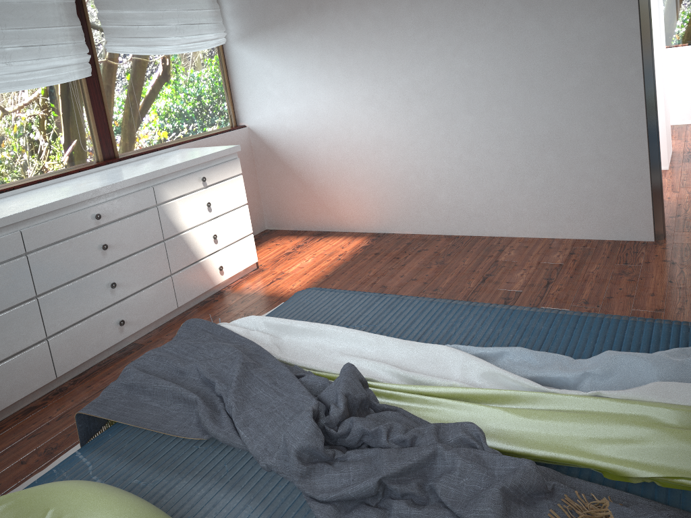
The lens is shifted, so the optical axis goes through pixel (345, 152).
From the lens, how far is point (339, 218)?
468 centimetres

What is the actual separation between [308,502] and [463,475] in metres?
0.35

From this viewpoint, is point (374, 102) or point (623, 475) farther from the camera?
point (374, 102)

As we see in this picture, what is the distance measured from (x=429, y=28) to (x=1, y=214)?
8.95 ft

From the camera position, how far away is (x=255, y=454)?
4.76 ft

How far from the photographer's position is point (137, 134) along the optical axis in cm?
415

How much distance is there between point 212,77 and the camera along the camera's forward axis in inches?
189

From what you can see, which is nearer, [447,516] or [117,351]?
[447,516]

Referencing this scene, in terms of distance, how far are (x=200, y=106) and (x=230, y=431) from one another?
134 inches

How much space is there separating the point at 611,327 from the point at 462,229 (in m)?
2.12

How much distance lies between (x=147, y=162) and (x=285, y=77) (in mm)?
1341

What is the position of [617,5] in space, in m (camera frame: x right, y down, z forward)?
(1.56, -0.84, 3.37)

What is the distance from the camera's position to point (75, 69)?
3.66m

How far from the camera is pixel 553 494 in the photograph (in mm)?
1251

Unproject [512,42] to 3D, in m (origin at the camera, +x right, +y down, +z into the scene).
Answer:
(1.05, -0.69, 3.71)

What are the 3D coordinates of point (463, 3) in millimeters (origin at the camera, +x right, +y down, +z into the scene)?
(762, -966, 3810)

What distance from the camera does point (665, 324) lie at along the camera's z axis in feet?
6.59

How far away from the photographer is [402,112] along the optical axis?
13.8 feet

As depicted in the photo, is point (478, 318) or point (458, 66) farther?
point (458, 66)

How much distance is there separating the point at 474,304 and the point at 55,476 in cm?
155

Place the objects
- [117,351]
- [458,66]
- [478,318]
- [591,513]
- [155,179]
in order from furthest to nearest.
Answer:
[458,66], [155,179], [117,351], [478,318], [591,513]

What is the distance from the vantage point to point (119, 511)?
123 centimetres

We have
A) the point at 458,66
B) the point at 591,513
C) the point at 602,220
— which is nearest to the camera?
the point at 591,513
